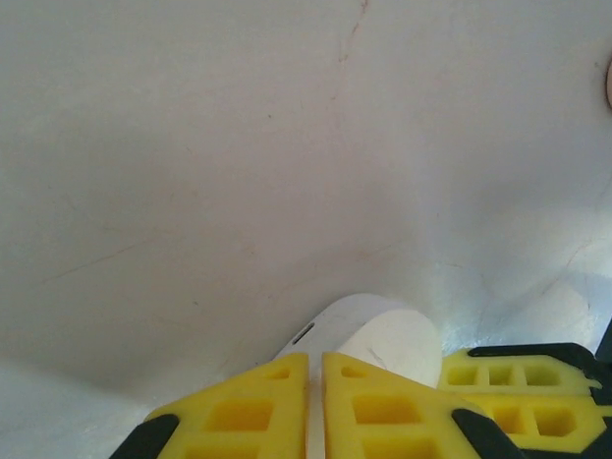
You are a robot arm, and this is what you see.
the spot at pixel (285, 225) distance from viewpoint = 11 cm.
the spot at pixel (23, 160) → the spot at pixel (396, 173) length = 10 cm.
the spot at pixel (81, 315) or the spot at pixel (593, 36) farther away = The spot at pixel (593, 36).
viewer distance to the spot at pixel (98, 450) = 10 cm.
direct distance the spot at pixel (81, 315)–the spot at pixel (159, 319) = 2 cm.
